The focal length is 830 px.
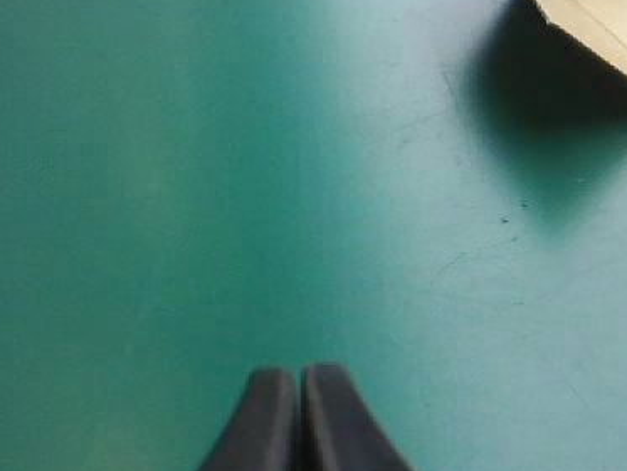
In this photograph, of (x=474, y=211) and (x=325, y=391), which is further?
(x=474, y=211)

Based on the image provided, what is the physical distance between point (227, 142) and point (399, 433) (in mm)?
207

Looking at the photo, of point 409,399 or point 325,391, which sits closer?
point 325,391

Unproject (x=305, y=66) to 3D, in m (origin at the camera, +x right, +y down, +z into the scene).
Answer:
(-0.005, -0.101, 0.490)

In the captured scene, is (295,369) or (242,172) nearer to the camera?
(295,369)

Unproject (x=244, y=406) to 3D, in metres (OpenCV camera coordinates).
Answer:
(-0.009, 0.021, 0.103)

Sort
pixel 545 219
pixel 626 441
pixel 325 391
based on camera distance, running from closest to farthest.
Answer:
pixel 325 391 → pixel 626 441 → pixel 545 219

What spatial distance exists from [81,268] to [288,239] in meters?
0.10

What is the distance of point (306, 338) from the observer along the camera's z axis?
1.112 feet

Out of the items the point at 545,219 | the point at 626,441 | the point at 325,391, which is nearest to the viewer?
the point at 325,391

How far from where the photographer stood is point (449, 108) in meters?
0.43

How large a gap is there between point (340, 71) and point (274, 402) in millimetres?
393

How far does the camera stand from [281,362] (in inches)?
13.10

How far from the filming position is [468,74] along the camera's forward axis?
0.46 m

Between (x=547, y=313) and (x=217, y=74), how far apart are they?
0.26 m

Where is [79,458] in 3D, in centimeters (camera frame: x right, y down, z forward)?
(-8.8, 8.4, 31.6)

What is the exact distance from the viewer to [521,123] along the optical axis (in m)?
0.41

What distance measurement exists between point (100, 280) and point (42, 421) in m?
0.08

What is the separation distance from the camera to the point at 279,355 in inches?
13.18

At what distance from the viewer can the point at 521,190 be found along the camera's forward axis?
0.38 m

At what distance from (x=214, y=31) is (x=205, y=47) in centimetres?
2.0

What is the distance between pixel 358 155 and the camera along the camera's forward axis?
1.379ft

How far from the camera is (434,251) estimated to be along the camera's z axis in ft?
1.19
